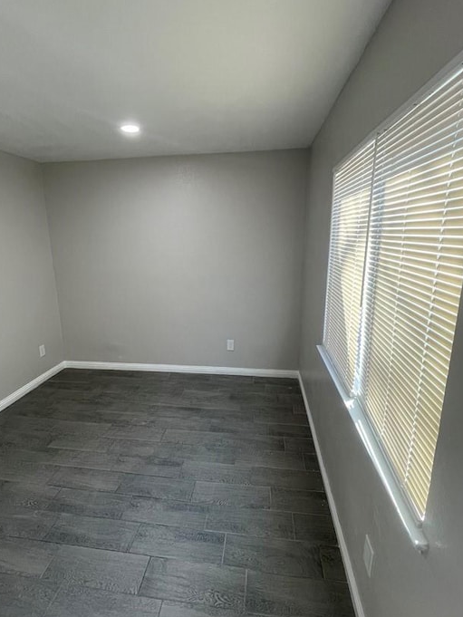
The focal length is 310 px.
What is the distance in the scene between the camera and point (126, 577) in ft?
4.79

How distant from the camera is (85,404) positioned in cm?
305

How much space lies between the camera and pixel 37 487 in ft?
6.56

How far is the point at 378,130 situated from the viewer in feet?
4.16

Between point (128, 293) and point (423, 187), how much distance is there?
3279 mm

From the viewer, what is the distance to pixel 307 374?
298 cm

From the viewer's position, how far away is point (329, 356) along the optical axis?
6.98ft

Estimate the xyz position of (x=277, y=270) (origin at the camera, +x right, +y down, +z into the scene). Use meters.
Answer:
(0.50, -0.42, 3.43)

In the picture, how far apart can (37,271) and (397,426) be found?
3.75 m

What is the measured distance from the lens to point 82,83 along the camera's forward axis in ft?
5.44

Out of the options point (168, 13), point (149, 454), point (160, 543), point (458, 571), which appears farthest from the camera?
point (149, 454)

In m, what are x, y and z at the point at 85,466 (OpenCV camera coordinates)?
(-1.08, 1.17, 2.20)

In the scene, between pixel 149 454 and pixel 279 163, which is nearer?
pixel 149 454

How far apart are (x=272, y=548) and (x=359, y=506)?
0.58m

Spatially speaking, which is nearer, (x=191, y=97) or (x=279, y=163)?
(x=191, y=97)

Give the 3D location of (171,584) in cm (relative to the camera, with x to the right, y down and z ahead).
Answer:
(-29, 132, 144)

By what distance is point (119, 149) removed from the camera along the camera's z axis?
2.95 metres

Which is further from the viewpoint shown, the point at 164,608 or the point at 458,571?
the point at 164,608

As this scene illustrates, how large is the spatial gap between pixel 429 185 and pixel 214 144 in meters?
2.43

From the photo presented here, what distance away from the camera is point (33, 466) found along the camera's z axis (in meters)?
2.20

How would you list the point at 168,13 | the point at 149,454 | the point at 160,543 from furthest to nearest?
the point at 149,454, the point at 160,543, the point at 168,13

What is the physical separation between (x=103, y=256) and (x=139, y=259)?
1.48 ft

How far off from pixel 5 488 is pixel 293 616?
75.3 inches
